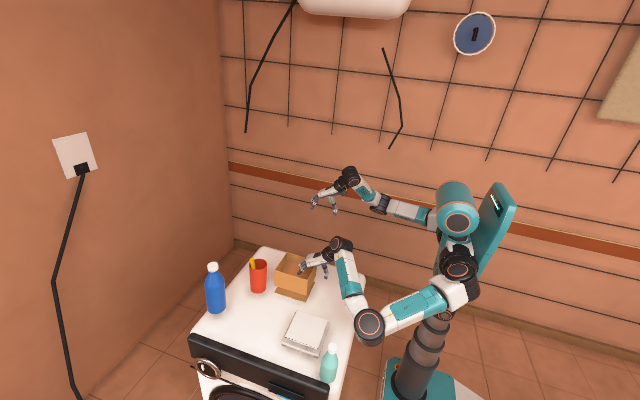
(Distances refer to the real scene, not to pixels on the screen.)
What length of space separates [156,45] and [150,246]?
117.6 cm

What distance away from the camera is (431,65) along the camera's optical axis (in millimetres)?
1656

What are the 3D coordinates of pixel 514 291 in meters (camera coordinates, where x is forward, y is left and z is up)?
(2.112, -1.464, -0.689)

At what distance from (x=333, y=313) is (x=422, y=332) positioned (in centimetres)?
46.0

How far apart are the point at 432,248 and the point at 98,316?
7.220 feet

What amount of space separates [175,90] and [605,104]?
7.713 feet

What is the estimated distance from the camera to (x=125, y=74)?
4.546 feet

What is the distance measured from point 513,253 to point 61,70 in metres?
2.730

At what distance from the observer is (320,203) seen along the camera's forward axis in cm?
231.3

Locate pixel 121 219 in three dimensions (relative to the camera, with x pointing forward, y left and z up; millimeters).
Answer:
(1541, 1090, -107)

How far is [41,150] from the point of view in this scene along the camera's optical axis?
3.699 ft

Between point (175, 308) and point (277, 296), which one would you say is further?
point (175, 308)

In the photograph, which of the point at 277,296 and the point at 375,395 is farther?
the point at 375,395

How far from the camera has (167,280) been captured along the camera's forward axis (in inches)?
78.78

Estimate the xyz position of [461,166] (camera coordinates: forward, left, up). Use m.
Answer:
(1.852, -0.934, 0.221)

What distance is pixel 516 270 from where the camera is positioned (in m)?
2.051

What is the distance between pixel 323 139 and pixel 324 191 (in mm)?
882

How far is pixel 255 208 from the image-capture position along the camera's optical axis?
8.366 ft

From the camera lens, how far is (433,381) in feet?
5.231

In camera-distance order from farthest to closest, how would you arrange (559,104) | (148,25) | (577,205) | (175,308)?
(175,308), (577,205), (559,104), (148,25)

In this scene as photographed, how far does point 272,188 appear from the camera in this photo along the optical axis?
239.5cm

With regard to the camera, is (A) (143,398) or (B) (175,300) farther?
(B) (175,300)

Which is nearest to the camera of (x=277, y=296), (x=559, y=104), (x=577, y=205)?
(x=277, y=296)
